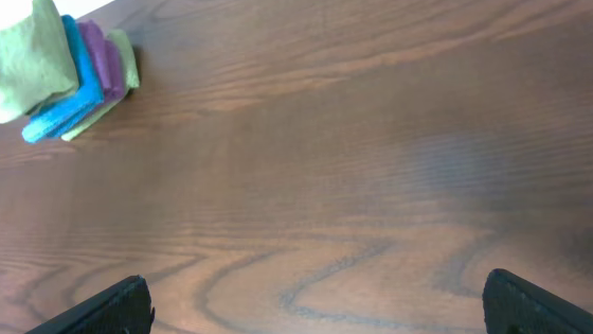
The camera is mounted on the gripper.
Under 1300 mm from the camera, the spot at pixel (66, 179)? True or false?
True.
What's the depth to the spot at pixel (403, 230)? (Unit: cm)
28.0 cm.
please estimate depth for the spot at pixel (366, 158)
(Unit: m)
0.321 m.
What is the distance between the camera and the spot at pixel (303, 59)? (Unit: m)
0.406 m.
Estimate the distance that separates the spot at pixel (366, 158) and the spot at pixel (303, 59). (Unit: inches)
6.2 in.
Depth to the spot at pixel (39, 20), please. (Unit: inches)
18.2 in.
